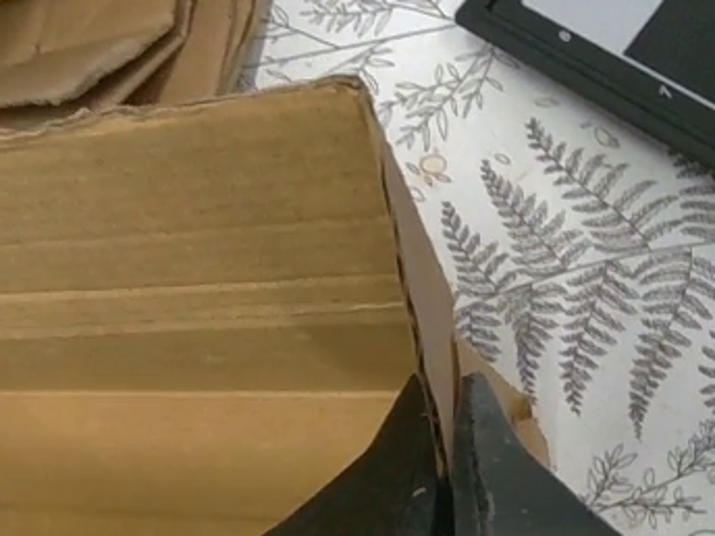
(1) What's the depth of the point at (641,478) in this frame, in cm?
Solution: about 23.7cm
(2) Tell me how far it is between the point at (641,478) and the point at (583,167). In cm, please.
Solution: about 9.4cm
(3) So how far away from us is the point at (499,219) in this picture, in cm?
Solution: about 27.3cm
(4) Which one is farther, camera-wise: the point at (138,7) or the point at (566,437)?
Solution: the point at (138,7)
(5) Pick the nearer of the point at (252,210) and the point at (583,167).
Solution: the point at (252,210)
(6) Estimate how far the point at (138,7) lies from the point at (499,219) in the physical scene. In cm, please.
Solution: about 14.0cm
(7) Please report the distance between the lens and the point at (589,219). In cm, please.
Solution: about 26.4cm
